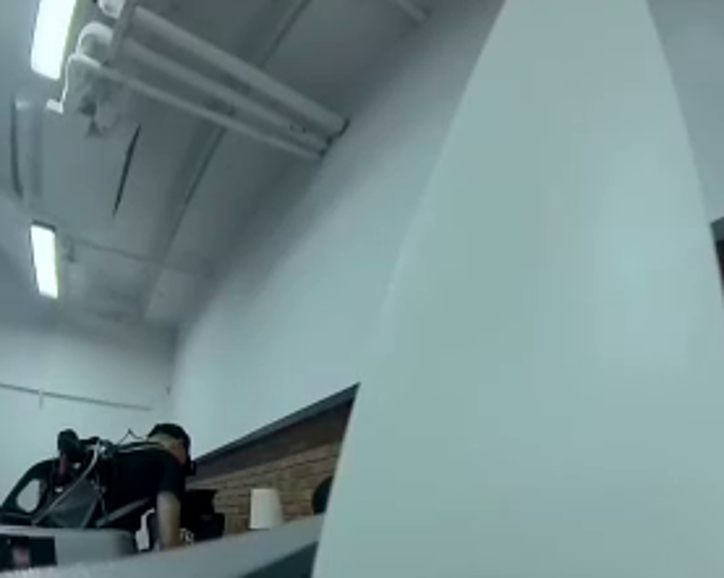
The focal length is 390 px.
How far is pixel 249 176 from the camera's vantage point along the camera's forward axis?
2860 millimetres

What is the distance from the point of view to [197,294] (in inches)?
167.77

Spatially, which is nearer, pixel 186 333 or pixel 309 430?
pixel 309 430

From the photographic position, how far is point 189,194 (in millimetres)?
3014

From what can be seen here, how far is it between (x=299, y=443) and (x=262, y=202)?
1768 mm

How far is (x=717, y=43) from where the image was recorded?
551mm

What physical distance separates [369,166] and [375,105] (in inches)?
15.02

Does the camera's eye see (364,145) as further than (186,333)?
No

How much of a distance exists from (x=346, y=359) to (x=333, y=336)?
0.485 feet

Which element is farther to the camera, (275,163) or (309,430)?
(275,163)

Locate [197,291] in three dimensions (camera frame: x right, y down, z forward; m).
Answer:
(-1.699, 0.017, 4.251)

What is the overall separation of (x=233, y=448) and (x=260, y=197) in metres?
1.773

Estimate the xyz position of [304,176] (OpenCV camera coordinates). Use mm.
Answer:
(-349, -646, 2374)

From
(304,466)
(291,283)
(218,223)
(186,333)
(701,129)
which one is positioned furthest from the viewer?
(186,333)

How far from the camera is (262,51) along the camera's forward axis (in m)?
2.084

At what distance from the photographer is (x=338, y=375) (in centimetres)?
147.4

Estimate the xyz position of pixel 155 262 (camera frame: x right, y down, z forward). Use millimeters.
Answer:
(-1952, -249, 3840)

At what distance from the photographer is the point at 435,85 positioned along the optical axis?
146.0cm

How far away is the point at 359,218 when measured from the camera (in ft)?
5.391

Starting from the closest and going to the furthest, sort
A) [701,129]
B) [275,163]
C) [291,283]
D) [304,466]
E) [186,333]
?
1. [701,129]
2. [304,466]
3. [291,283]
4. [275,163]
5. [186,333]

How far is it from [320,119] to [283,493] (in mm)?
1909

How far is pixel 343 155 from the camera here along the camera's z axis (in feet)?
6.470

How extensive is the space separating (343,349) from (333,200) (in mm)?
773
